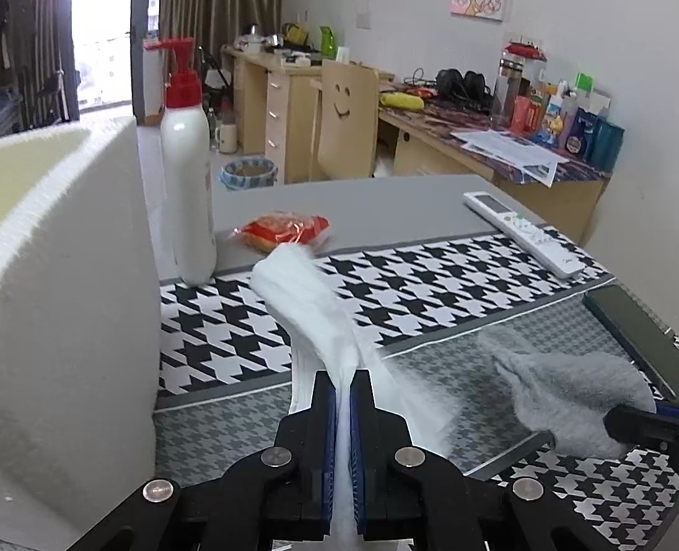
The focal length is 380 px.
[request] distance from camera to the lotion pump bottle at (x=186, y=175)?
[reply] About 25.4 cm.
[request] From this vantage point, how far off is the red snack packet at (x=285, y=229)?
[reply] About 35.4 cm.
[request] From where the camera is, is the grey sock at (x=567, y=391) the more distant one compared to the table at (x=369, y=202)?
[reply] No.
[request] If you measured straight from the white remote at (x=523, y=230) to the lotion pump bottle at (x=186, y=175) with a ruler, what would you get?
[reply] About 37.5 cm.
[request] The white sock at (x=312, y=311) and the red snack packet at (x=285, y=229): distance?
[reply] About 22.4 cm.
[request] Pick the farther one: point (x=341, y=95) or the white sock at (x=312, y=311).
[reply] Point (x=341, y=95).
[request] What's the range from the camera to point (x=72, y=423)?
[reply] About 9.4 cm.
